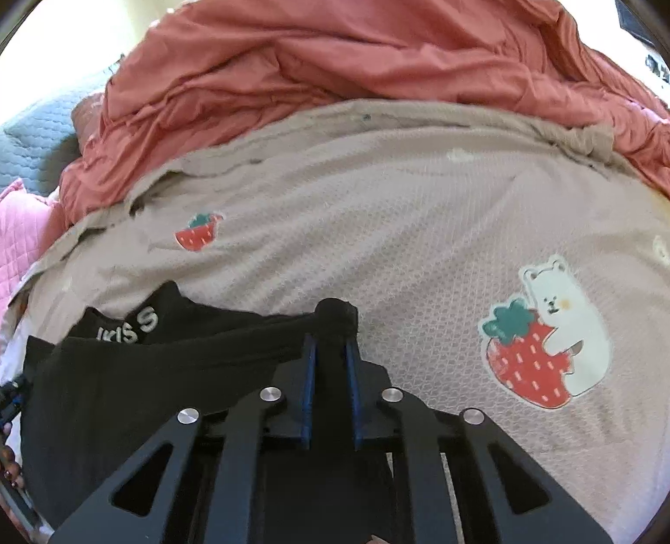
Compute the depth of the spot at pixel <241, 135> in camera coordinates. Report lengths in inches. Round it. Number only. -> 15
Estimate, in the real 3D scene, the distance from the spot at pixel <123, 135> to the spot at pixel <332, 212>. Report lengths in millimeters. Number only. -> 447
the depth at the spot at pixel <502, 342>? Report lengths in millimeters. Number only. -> 123
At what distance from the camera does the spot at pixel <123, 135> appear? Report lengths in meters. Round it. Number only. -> 0.33
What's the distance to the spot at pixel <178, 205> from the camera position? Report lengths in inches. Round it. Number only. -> 12
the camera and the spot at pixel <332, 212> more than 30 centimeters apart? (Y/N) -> N
